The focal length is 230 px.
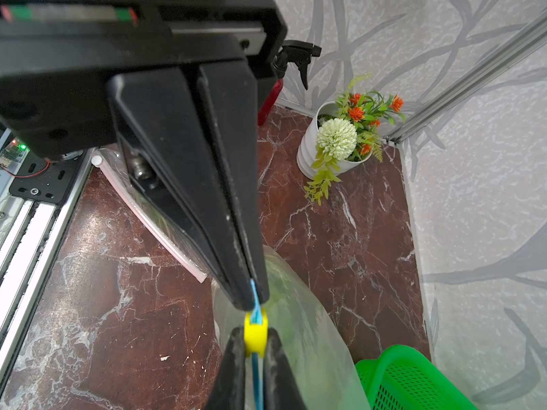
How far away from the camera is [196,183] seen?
2.80 inches

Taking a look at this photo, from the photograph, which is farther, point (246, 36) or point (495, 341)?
point (495, 341)

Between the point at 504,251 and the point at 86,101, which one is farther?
the point at 504,251

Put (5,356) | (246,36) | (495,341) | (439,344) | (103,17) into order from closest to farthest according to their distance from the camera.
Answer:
(103,17), (246,36), (5,356), (495,341), (439,344)

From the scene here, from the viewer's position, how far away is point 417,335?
51.2 cm

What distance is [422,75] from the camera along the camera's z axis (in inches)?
22.93

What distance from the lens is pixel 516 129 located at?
495mm

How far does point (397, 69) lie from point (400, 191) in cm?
27.5

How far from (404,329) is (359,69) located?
0.55 m

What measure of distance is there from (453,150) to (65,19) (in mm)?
726

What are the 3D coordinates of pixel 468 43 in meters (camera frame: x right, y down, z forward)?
(0.400, -0.311, 0.519)

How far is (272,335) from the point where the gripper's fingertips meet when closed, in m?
0.01

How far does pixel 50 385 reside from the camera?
26.7 cm

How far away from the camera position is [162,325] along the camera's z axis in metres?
0.34

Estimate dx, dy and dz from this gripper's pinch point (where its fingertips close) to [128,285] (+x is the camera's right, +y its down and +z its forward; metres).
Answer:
(-0.216, 0.065, 0.240)

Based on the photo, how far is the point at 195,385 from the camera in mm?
329

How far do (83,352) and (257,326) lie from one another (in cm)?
35.8

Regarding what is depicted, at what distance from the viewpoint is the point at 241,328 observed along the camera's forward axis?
9.0 cm

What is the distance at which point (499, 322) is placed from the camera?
457mm

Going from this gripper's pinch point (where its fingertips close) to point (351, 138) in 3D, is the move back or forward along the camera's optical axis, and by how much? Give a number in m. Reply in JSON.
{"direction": "forward", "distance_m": 0.284}

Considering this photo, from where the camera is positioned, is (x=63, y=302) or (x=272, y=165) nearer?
(x=63, y=302)

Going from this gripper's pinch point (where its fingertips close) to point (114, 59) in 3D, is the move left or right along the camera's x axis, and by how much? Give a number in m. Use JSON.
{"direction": "left", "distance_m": 0.035}

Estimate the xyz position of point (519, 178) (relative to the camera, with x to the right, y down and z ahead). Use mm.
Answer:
(455, -45, 476)

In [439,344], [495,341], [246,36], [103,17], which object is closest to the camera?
[103,17]

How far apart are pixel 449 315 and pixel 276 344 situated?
0.61 meters

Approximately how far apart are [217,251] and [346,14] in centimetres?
56.8

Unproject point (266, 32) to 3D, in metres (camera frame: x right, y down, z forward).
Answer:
(-0.003, -0.069, 0.100)
